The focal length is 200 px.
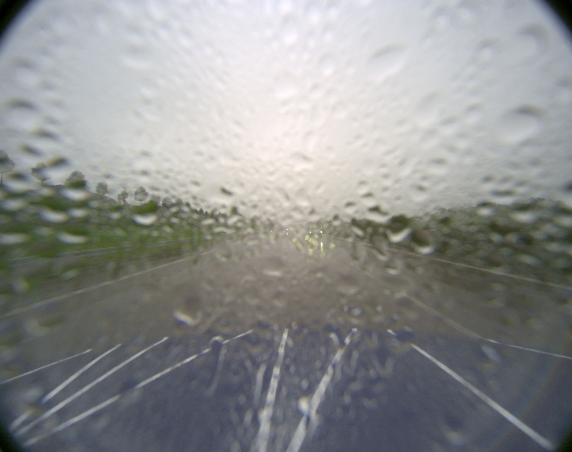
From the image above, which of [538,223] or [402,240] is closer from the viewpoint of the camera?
[538,223]

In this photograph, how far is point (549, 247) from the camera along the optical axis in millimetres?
6270

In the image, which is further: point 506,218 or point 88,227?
point 88,227

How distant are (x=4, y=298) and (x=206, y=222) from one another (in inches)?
2994

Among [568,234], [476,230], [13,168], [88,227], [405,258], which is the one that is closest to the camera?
[568,234]

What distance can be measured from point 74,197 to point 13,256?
37.9 meters

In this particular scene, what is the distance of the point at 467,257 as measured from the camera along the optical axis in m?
8.32

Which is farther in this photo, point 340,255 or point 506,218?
point 340,255

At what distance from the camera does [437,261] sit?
32.7 feet

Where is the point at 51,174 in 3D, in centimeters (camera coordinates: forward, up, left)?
(3447, 922, 4040)

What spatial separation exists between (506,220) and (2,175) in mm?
54663

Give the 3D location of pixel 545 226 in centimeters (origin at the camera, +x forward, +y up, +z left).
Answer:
(758, 6, -974)

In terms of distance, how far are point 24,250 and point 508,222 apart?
21362 millimetres

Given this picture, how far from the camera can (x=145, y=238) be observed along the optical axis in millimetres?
19047

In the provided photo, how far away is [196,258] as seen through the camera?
36.8 ft

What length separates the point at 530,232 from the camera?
6.84 meters

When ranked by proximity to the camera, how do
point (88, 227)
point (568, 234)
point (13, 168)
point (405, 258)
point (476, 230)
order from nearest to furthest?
point (568, 234), point (476, 230), point (405, 258), point (88, 227), point (13, 168)

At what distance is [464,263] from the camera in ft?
26.5

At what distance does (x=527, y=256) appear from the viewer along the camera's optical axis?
6.37 metres

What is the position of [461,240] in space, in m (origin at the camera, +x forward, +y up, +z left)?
(9.46, -0.55, -8.22)

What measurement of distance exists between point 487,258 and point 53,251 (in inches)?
814

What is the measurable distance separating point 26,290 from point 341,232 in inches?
1057

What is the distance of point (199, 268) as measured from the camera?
8462 mm
